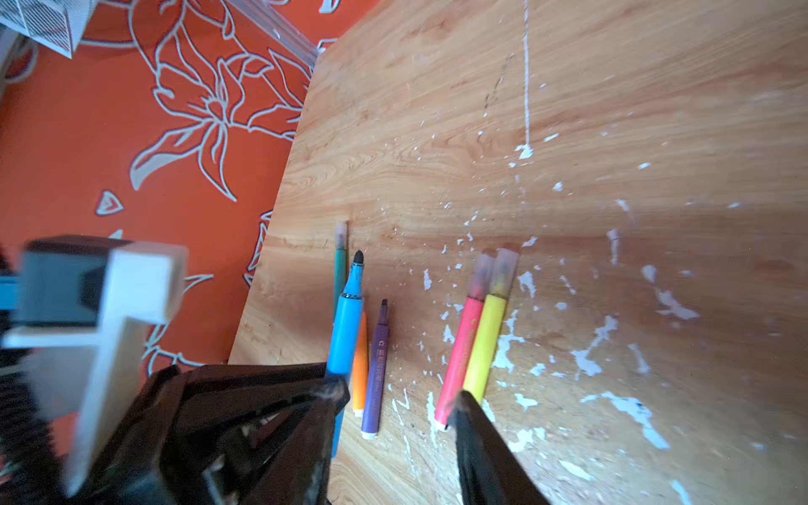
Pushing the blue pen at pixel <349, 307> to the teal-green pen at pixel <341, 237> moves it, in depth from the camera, farther
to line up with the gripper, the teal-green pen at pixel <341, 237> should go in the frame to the right.
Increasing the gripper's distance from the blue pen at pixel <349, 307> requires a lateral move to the right.
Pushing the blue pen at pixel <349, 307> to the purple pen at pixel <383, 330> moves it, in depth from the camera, farther
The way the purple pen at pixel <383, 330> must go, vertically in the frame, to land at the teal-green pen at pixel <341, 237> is up.
